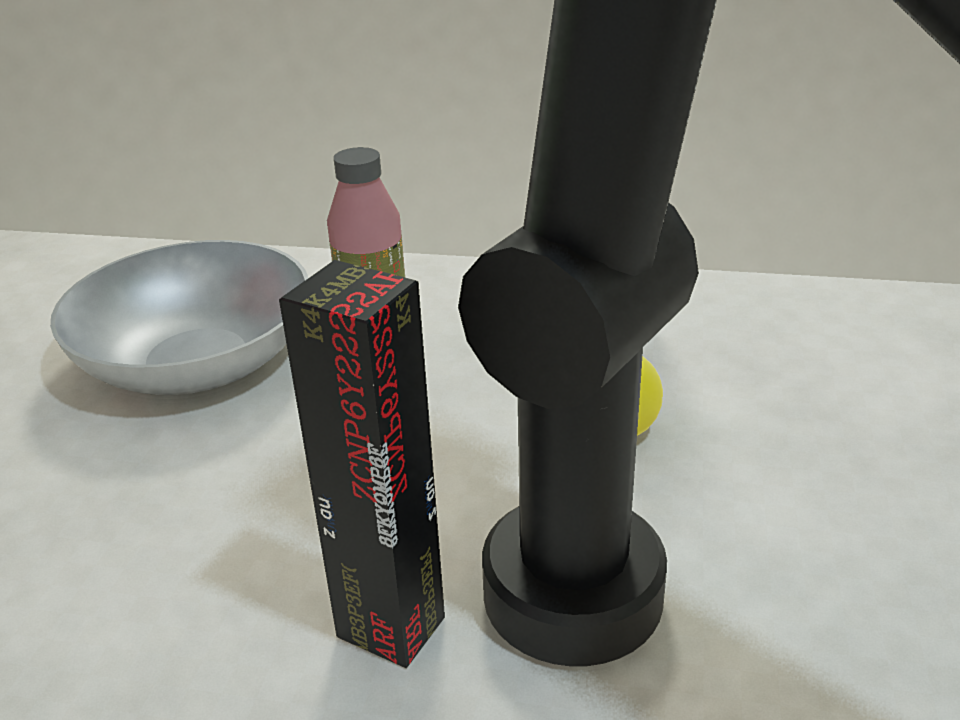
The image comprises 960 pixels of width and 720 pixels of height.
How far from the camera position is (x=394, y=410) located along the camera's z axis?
39.8cm

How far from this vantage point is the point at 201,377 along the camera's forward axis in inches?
24.51

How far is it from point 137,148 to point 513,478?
2.433 m

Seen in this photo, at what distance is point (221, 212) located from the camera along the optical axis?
2349mm

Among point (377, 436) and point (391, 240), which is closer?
point (377, 436)

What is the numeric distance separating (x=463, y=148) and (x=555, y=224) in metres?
2.334

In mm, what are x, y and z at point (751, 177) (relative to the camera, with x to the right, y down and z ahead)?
(666, -448, 2412)

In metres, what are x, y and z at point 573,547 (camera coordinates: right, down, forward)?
(0.043, 0.086, 0.449)

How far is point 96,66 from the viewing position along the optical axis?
3379 millimetres

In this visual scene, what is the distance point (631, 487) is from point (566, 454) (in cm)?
5.0

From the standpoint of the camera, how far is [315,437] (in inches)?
16.32

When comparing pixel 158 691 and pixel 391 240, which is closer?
pixel 158 691

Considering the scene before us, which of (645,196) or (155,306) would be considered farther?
(155,306)

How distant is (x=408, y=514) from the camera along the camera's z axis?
0.433 m

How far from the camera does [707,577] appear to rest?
0.514 meters

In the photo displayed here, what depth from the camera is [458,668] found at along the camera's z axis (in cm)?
47.1

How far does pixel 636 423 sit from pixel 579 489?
39 millimetres

